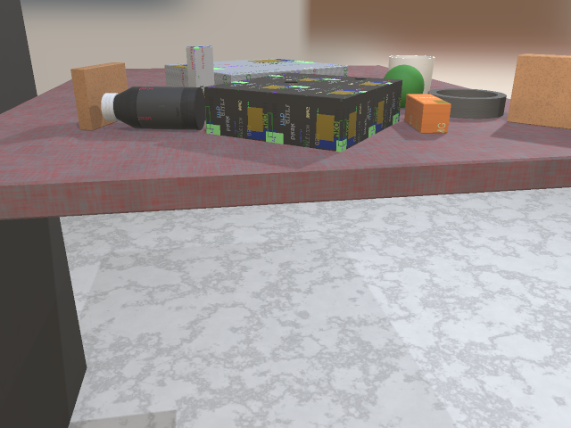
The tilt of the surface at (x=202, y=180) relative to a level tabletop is 88°.
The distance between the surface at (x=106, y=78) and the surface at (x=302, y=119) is 24.6 centimetres.
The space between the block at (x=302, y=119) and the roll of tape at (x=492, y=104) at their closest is 7.1 centimetres.
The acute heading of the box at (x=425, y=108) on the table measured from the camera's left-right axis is 88°.
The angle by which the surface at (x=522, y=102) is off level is 90°.
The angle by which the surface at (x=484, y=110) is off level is 90°.
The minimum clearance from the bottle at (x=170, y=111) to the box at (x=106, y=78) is 0.8 centimetres.
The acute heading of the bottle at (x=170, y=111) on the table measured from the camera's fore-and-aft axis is 85°.
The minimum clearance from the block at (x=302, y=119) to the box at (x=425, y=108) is 0.7 centimetres.
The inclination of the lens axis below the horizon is 22°.
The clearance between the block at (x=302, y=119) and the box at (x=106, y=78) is 12.6 centimetres.
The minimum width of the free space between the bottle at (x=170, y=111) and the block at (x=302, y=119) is 1.0 centimetres.
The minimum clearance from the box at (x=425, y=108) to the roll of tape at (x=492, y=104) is 3.9 centimetres.
